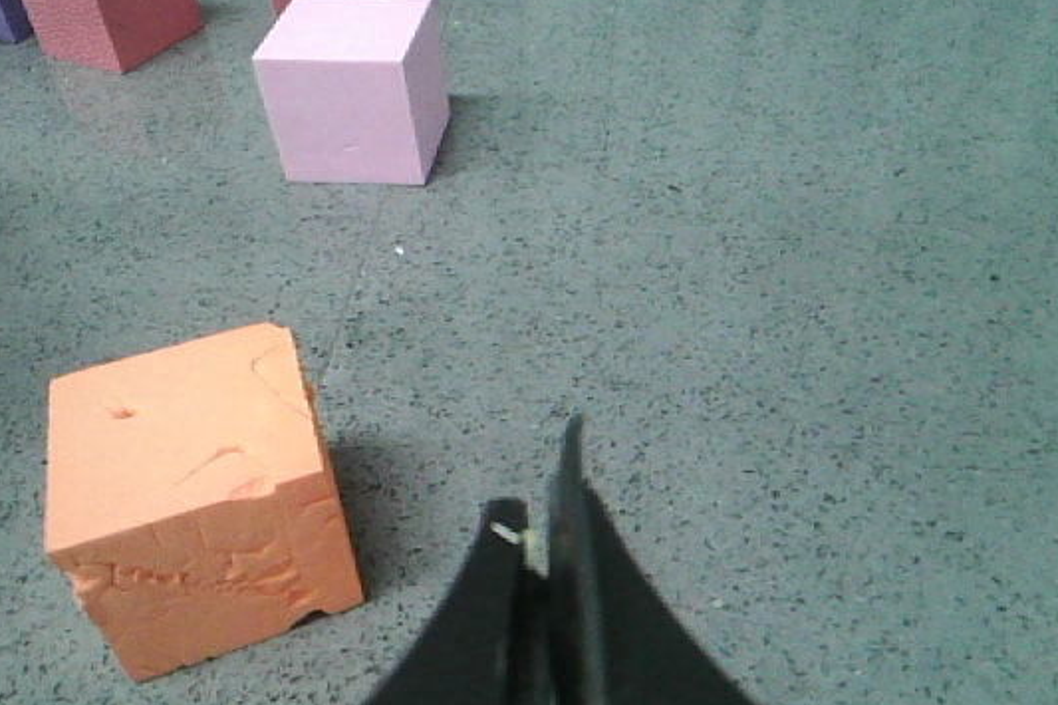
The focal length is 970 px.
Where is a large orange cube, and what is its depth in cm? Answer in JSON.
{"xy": [199, 493], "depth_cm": 23.2}
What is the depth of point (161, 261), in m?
0.396
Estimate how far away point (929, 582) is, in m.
0.269
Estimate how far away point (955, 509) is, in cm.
28.7
